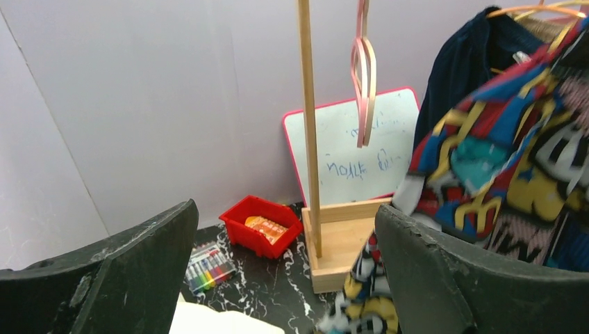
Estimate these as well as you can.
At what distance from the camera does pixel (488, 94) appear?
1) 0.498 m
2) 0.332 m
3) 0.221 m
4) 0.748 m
3) 0.221 m
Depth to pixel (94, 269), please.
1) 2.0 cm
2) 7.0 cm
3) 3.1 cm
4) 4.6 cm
2) 7.0 cm
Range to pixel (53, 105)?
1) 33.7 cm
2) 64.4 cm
2) 64.4 cm
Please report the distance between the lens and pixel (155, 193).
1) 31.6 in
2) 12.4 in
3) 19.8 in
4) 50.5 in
1) 31.6 in
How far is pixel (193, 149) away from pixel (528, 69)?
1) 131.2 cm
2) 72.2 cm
2) 72.2 cm
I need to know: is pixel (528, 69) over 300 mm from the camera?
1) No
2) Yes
1) No
